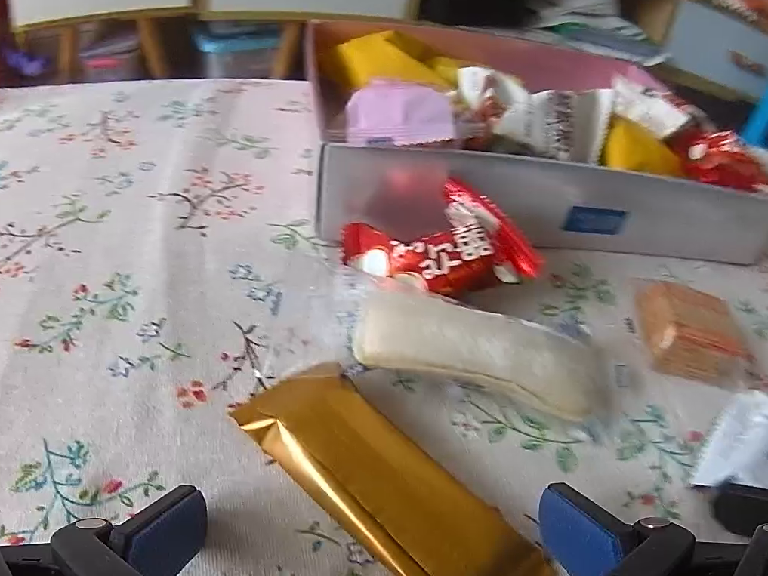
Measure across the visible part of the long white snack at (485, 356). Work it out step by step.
True span ≈ 2.5 cm
Edges: (477, 387), (498, 314)
Span in the image = √((498 - 477)² + (387 - 314)²) = 76 px
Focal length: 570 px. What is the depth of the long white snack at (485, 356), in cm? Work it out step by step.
Depth = focal length · true span / span in the image = 570 · 2.5 / 76 = 18.8 cm
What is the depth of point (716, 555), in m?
0.083
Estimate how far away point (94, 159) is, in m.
0.268
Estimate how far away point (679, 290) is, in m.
0.208
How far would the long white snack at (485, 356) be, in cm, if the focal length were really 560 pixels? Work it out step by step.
Depth = focal length · true span / span in the image = 560 · 2.5 / 76 = 18.4 cm
